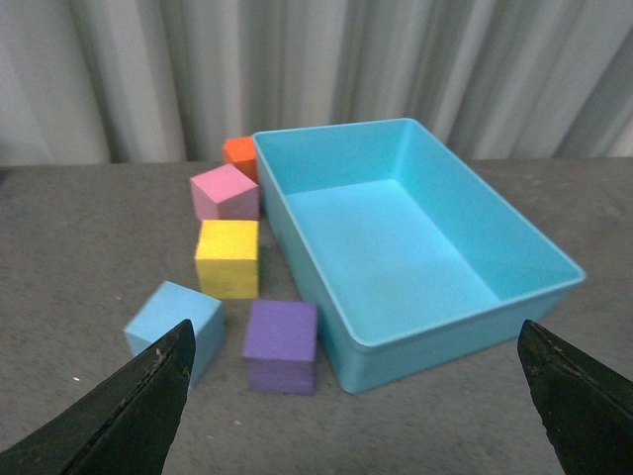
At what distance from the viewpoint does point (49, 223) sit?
1.587ft

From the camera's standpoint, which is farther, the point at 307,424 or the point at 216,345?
the point at 216,345

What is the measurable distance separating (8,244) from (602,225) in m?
0.808

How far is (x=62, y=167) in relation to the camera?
571mm

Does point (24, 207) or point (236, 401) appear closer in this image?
point (236, 401)

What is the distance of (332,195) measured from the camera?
1.911 ft

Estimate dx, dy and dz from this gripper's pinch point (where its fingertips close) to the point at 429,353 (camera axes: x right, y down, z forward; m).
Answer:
(0.090, 0.074, 0.240)

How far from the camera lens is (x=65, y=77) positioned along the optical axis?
503 millimetres

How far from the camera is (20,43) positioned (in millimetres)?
461

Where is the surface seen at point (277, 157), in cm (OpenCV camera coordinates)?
(-5.3, -11.3, 52.6)

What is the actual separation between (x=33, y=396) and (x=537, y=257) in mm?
481

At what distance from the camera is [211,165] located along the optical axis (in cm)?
61.6

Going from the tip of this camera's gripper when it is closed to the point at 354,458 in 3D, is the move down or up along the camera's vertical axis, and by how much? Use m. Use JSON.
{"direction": "down", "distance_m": 0.153}

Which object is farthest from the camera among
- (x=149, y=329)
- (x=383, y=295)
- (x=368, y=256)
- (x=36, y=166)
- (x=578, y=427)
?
(x=36, y=166)

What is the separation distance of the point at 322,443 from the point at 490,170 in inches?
21.86

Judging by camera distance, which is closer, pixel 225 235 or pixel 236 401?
pixel 236 401

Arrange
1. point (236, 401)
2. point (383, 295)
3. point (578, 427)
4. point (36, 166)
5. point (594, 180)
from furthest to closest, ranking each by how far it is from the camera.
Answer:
point (594, 180), point (36, 166), point (383, 295), point (236, 401), point (578, 427)

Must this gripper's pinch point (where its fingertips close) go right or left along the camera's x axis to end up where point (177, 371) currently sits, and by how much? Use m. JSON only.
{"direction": "left", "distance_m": 0.040}

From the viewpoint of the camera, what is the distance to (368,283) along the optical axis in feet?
1.504

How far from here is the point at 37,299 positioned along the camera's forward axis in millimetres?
399

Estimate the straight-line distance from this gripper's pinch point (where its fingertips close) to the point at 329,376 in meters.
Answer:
0.285

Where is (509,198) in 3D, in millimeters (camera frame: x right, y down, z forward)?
(309, -70, 627)

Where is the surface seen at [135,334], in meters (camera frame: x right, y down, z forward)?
(-0.147, 0.075, 0.316)

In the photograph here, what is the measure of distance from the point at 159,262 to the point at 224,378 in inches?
6.67

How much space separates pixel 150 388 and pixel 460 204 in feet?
1.546

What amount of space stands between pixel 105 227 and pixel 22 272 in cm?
10.0

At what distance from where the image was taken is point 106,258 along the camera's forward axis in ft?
1.472
